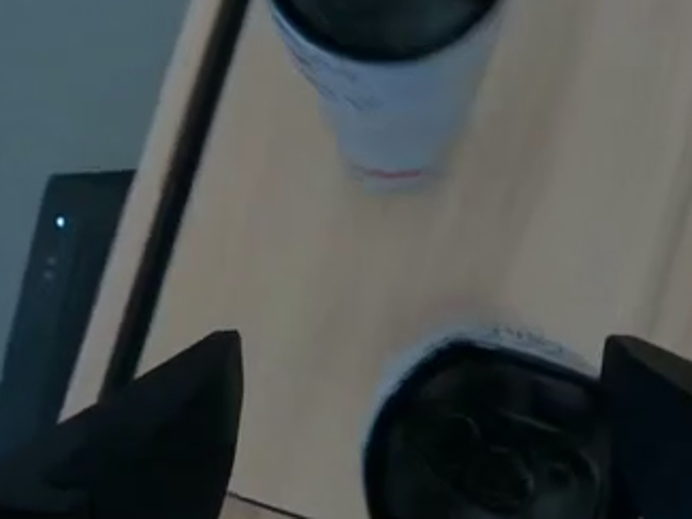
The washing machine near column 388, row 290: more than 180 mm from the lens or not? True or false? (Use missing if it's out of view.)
missing

